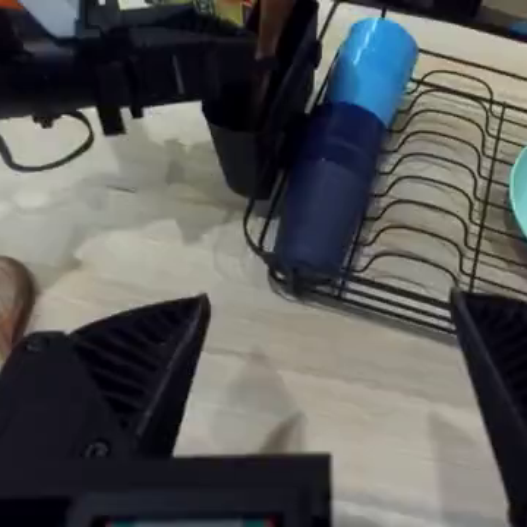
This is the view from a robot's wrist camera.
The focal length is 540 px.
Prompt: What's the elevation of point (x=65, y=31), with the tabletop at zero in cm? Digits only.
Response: 21.2

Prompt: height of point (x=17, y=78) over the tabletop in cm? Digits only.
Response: 19.2

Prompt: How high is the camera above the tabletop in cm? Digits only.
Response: 44.1

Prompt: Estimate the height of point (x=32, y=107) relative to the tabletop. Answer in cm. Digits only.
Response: 17.2

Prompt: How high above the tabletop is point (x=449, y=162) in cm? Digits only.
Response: 0.0

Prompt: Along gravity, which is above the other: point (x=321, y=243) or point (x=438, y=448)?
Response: point (x=321, y=243)

